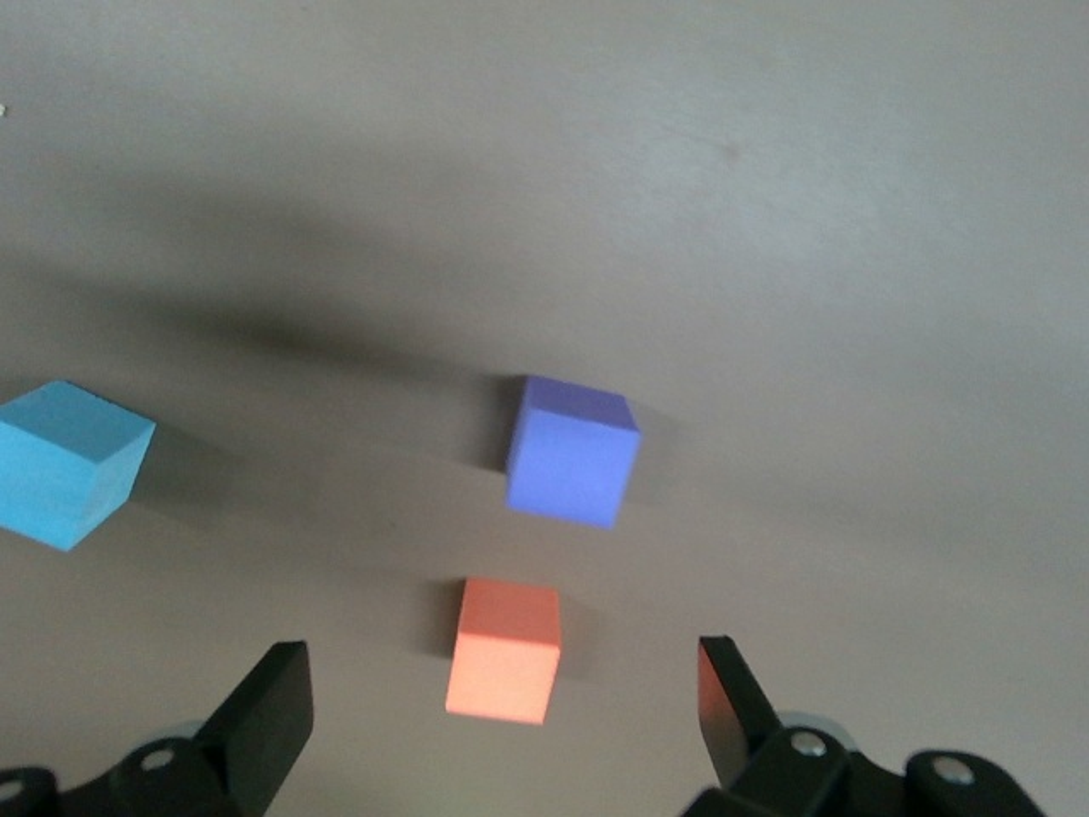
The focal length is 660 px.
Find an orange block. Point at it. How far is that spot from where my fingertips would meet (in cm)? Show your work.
Where the fingertips would meet: pixel (505, 650), depth ≈ 16.4 cm
Orange block: pixel (507, 625), depth ≈ 41.2 cm
Forward = object depth − fingertip depth = 41.2 − 16.4 = 24.8 cm
Right of the fingertips ≈ -1.5 cm
Down from the fingertips ≈ 7.4 cm
Distance = √(forward² + right² + down²) = √(24.8² + (-1.5)² + 7.4²) = 25.9 cm
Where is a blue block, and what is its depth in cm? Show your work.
Location: (74, 450)
Edges: (31, 536), (87, 391)
Span in the image = √((87 − 31)² + (536 − 391)²) = 155 px
True span ≈ 8.7 cm
Distance = focal length × true span / span in the image = 660 × 8.7 / 155 = 37.0 cm
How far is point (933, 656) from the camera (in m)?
0.489
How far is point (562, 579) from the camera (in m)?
0.456
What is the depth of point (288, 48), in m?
0.336
